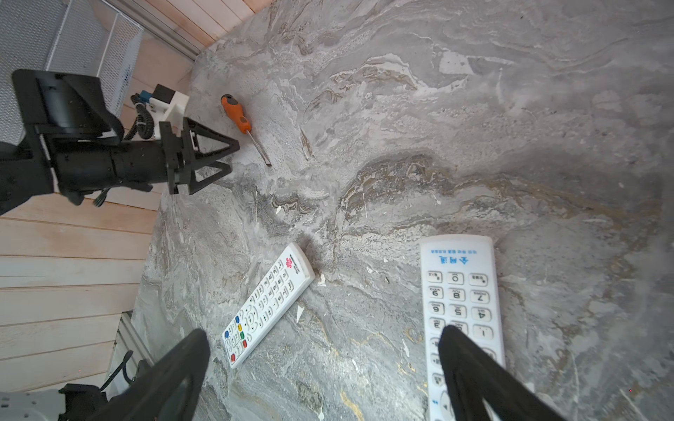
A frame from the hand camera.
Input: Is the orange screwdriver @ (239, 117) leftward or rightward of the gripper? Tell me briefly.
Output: The orange screwdriver @ (239, 117) is positioned to the gripper's left.
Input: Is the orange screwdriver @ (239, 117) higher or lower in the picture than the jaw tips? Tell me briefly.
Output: The orange screwdriver @ (239, 117) is higher in the picture.
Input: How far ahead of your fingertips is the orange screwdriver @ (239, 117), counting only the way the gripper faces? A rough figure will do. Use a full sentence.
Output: The approach depth from the fingertips to the orange screwdriver @ (239, 117) is about 38 centimetres.
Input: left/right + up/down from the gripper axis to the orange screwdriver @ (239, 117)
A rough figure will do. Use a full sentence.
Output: Move the gripper 14 centimetres to the left and 3 centimetres up.
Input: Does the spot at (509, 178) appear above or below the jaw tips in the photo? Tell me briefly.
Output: The spot at (509, 178) appears above the jaw tips in the photo.
